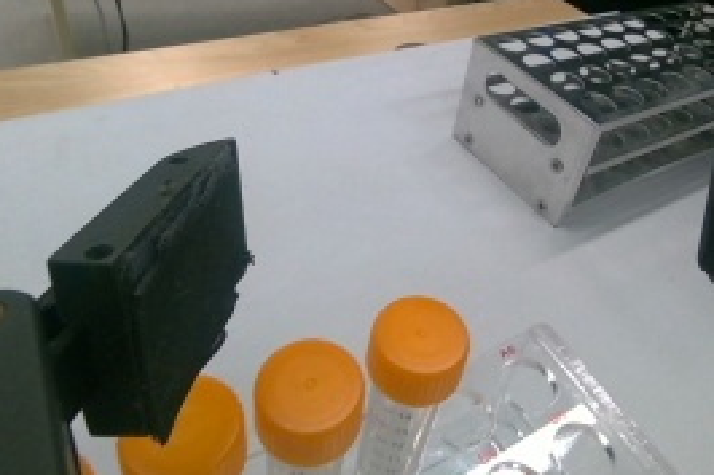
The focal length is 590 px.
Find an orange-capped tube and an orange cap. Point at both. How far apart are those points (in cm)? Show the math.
Orange-capped tube: pixel (420, 334), depth ≈ 12.1 cm
Orange cap: pixel (307, 382), depth ≈ 10.9 cm
Gap across the image ≈ 2.2 cm
Depth gap = 12.1 - 10.9 = 1.2 cm
Distance = sqrt(gap across the image^2 + depth gap^2) = sqrt(2.2^2 + 1.2^2) = 2.5 cm
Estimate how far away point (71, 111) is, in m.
0.364
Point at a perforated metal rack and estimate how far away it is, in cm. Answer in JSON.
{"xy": [605, 95], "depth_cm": 32.0}
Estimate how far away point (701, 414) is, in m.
0.253
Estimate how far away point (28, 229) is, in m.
0.283
